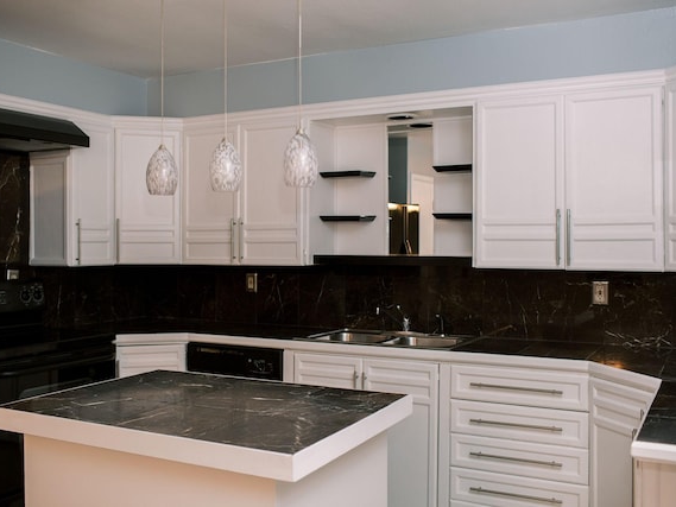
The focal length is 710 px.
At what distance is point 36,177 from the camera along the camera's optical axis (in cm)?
429

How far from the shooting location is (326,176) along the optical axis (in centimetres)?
434

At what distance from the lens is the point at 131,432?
2.10 m

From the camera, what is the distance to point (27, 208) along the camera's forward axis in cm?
430

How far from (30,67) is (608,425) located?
146 inches

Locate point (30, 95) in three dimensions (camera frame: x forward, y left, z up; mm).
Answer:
(4231, 1835, 943)

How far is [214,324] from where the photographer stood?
460 centimetres

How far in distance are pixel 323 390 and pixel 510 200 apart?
59.8 inches

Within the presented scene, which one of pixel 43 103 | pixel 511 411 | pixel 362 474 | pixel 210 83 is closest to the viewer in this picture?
pixel 362 474

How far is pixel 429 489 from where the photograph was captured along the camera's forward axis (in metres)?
3.49

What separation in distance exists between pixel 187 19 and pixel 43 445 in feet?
7.54

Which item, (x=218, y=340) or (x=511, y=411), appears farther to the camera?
(x=218, y=340)

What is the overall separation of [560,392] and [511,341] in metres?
0.57

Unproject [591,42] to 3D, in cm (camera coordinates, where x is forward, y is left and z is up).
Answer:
(368, -130, 109)

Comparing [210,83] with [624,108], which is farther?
[210,83]

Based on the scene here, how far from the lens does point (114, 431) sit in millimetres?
2136

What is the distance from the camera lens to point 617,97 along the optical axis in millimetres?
3353

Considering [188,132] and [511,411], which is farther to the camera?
[188,132]

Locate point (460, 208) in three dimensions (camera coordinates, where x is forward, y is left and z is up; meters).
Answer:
(4.04, -0.69, 0.26)

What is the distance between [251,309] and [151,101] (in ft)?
5.44

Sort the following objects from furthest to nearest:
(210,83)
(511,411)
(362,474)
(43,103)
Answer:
(210,83), (43,103), (511,411), (362,474)

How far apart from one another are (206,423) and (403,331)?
83.7 inches

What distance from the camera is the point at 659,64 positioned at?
3524 mm
